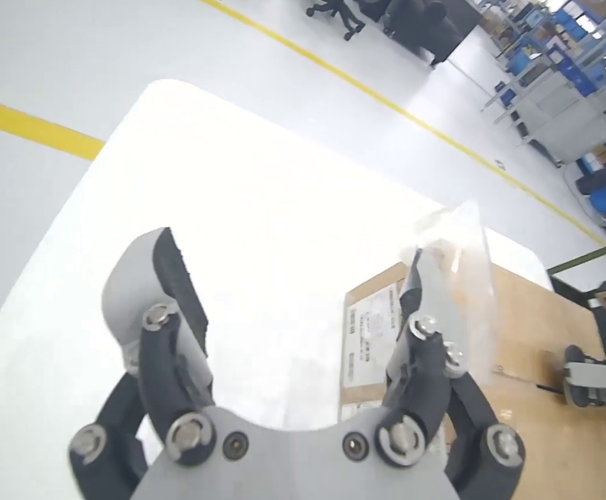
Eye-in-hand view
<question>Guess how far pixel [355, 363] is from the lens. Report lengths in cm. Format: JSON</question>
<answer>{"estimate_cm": 32.2}</answer>
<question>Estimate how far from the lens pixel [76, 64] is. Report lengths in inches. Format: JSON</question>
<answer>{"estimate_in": 41.4}</answer>
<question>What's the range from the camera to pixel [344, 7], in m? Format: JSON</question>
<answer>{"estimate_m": 2.441}</answer>
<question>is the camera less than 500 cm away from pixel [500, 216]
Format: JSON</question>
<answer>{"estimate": true}</answer>
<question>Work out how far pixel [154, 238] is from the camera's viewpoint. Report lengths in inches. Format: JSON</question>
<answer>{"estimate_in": 3.9}</answer>
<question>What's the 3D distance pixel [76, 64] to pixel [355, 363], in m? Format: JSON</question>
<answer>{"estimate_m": 1.511}</answer>
